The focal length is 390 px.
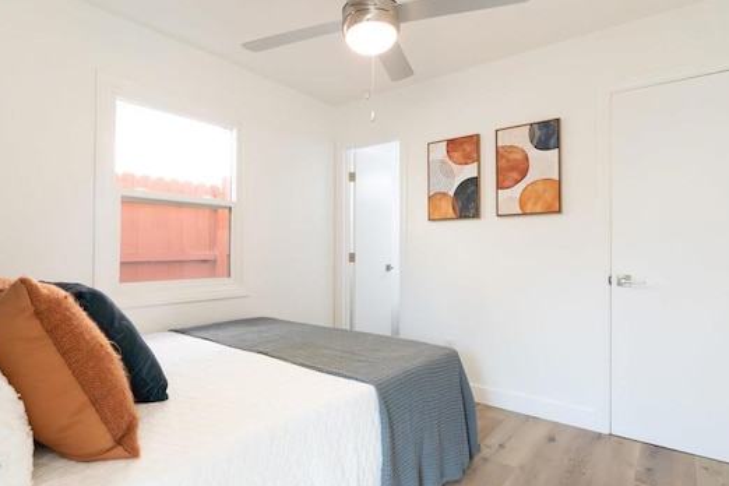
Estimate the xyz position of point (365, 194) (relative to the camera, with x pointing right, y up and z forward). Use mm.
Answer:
(-2, 497, 4105)

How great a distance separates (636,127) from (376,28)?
1830mm

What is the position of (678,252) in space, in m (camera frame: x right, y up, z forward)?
(1.81, -0.05, 2.38)

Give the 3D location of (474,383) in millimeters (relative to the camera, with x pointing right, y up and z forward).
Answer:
(842, -1089, 3082)

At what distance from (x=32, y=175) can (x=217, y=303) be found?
139 centimetres

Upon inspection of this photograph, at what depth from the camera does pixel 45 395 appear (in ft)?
2.95

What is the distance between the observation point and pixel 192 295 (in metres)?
2.77

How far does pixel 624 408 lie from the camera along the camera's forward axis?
8.21 ft

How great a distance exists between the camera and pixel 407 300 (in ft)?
11.2

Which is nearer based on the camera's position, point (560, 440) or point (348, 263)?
point (560, 440)

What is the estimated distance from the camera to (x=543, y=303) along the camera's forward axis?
2.81 meters

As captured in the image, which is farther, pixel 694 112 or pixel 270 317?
pixel 270 317

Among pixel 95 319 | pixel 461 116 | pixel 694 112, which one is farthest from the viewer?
pixel 461 116

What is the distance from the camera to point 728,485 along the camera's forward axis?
200 centimetres

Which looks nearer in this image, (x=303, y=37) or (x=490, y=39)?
(x=303, y=37)

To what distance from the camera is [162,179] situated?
269 centimetres

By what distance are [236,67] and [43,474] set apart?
114 inches

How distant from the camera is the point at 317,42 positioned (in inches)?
107

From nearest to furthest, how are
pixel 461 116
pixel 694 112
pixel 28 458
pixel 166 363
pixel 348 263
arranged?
1. pixel 28 458
2. pixel 166 363
3. pixel 694 112
4. pixel 461 116
5. pixel 348 263

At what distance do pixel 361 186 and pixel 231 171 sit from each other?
139 cm

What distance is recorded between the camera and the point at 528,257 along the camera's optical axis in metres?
2.87

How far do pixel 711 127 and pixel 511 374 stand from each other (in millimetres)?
1921

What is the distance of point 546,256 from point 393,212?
204 centimetres
